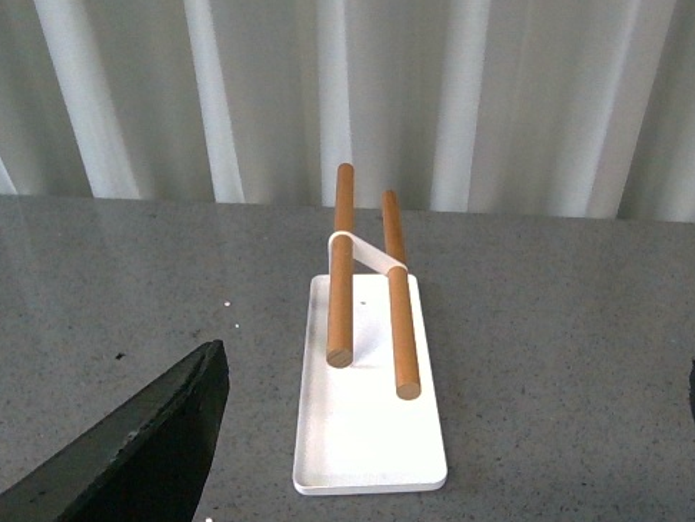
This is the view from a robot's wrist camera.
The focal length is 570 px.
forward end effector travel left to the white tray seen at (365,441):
0.21m
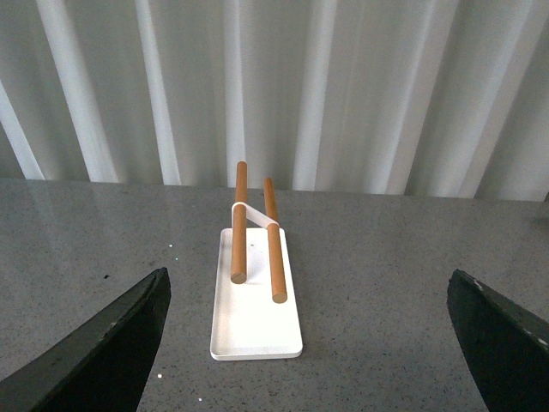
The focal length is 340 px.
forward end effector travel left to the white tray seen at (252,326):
0.22m
